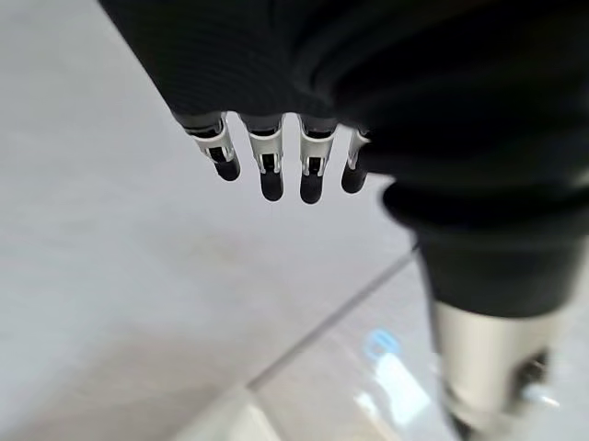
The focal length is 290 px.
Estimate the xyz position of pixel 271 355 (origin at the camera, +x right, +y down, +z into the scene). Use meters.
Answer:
(-0.054, 0.208, 0.509)

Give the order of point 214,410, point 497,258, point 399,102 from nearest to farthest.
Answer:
point 399,102 → point 497,258 → point 214,410

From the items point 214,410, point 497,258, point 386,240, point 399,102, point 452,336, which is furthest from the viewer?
point 386,240

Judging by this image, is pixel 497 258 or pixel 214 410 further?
pixel 214 410

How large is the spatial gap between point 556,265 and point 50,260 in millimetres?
706

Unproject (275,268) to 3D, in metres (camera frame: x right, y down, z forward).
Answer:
(-0.050, 0.059, 0.552)

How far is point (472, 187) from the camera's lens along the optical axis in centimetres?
7.2

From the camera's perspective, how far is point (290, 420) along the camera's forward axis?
1.583 feet

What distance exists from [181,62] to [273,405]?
0.53 meters

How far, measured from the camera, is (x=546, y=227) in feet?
0.23

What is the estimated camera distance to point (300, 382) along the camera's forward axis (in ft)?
1.64

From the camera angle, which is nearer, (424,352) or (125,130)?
(424,352)

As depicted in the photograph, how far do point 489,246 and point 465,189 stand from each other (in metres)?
0.02

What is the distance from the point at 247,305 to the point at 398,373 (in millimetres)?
295

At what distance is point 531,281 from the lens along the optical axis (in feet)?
0.29

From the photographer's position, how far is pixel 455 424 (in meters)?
0.14

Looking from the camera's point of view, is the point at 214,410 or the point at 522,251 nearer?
the point at 522,251

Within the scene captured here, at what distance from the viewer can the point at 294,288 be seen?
543mm

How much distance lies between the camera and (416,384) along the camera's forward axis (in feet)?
1.66

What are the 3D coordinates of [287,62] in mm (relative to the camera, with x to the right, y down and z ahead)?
(-3, -38, 63)

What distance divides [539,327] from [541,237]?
1.73 inches

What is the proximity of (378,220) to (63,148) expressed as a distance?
2.208ft

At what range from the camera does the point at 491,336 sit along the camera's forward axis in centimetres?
10.4
